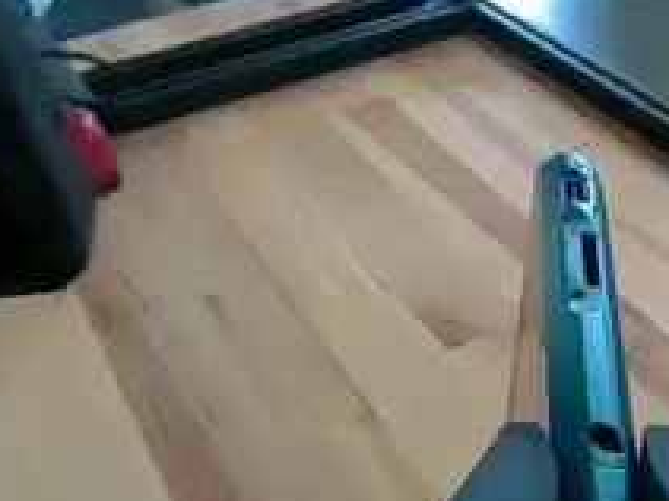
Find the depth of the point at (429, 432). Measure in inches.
17.6 in.
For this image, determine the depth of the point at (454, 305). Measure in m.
0.516 m.
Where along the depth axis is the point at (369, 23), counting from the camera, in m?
0.788 m.
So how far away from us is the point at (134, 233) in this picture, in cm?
62.1 cm.
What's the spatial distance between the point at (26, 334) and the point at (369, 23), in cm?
36.4 cm.
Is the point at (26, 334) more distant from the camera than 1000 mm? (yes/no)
No.
